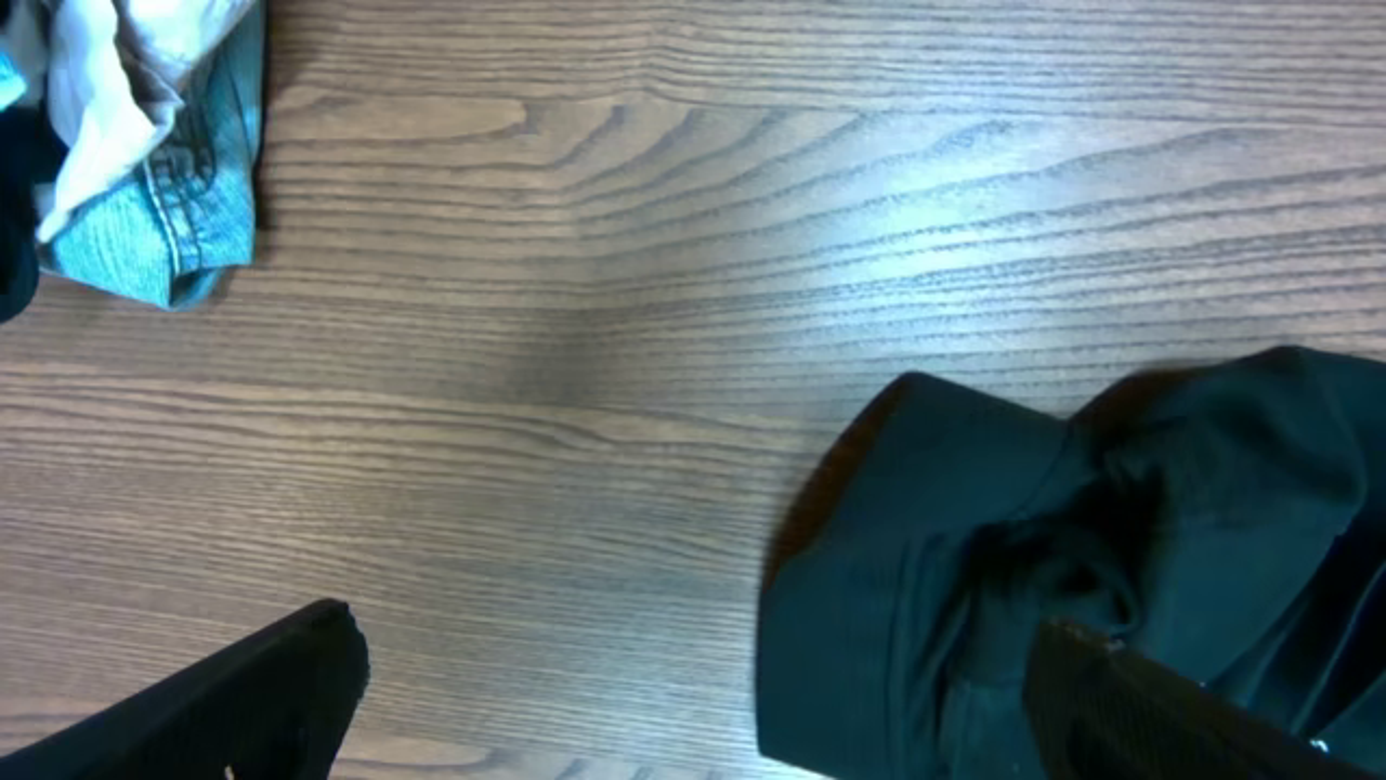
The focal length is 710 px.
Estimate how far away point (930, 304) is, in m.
0.275
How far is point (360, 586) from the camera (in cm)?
31.6
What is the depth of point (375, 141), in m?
0.286
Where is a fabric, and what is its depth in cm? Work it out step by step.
Pixel: (161, 230)
Opposite edges: (73, 146), (254, 158)
Size in pixels = √((254 - 73)² + (158 - 146)²) = 181 px
Physical size ≈ 6.1 cm
Distance = focal length · physical size / size in pixels = 710 · 6.1 / 181 = 23.9 cm
